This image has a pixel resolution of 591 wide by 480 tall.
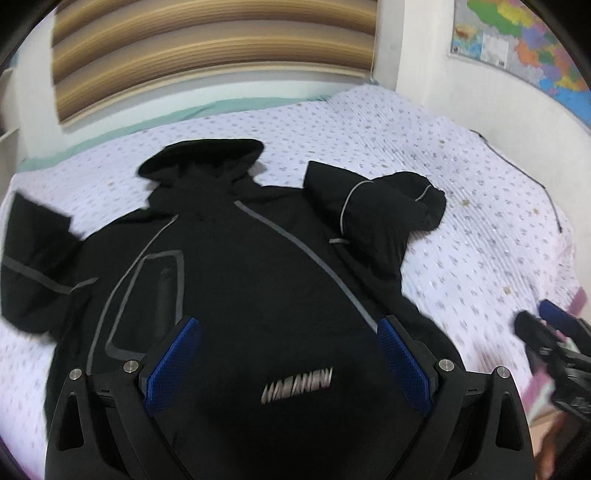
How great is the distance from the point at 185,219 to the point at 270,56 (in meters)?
0.677

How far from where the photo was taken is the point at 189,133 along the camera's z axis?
594 millimetres

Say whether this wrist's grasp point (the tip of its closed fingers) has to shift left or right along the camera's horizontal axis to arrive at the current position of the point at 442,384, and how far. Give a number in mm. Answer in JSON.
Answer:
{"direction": "right", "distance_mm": 53}

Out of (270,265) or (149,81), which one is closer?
(270,265)

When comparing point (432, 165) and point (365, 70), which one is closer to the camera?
point (432, 165)

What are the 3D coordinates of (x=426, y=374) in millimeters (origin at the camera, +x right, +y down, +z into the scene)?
(47, 44, 62)

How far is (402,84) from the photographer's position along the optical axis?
2.012 ft

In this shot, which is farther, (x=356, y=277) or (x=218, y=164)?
(x=218, y=164)

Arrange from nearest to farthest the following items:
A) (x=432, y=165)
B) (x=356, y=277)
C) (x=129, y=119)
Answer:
(x=356, y=277) < (x=432, y=165) < (x=129, y=119)

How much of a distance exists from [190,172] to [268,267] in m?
0.282

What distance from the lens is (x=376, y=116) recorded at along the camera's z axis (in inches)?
21.51

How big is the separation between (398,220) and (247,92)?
74.1 centimetres

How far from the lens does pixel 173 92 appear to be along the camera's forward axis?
58.2cm

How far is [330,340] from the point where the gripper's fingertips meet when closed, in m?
0.113

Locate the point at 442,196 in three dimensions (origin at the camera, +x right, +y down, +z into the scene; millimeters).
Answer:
(284, -103, 358)

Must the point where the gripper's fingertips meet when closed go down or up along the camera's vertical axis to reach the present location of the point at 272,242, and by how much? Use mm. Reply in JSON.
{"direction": "up", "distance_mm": 47}

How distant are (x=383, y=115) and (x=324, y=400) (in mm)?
678

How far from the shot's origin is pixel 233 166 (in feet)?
1.406

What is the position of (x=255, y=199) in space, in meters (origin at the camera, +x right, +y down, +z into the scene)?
(-0.064, -0.086, 0.374)

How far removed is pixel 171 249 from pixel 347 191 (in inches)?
10.73

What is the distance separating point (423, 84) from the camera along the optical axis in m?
0.611

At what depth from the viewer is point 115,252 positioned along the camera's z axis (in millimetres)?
292

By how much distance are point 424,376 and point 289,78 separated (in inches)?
36.23

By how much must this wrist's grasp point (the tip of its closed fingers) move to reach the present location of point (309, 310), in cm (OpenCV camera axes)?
(1.8, 3.1, 11.4)

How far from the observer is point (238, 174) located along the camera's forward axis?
1.361 ft

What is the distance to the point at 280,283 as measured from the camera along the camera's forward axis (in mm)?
268

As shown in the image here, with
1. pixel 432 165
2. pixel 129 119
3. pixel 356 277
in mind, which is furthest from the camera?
pixel 129 119
